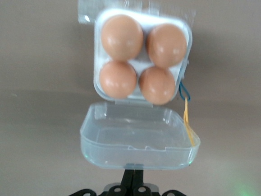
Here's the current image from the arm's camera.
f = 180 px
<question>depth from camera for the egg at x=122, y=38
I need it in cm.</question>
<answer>17.7 cm</answer>
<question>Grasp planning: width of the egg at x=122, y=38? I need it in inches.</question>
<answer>1.7 in</answer>
